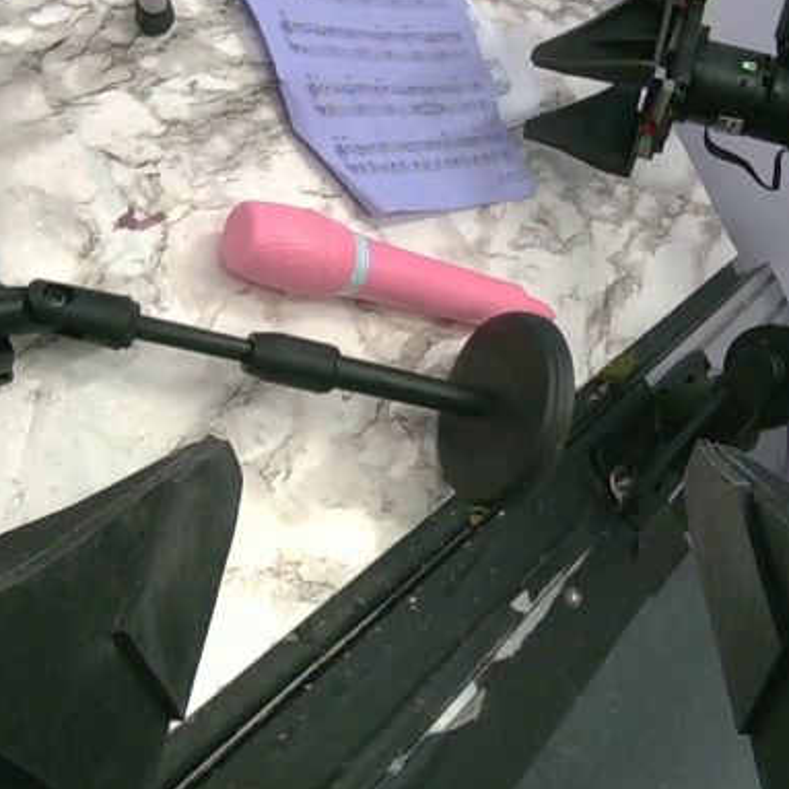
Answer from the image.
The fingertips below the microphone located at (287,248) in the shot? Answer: Yes.
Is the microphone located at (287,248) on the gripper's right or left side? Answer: Measured against the claw, the microphone located at (287,248) lies left.
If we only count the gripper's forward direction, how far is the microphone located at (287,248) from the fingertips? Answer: Counting only the direction the gripper points, the microphone located at (287,248) is ahead of the jaw tips by 0.216 m.
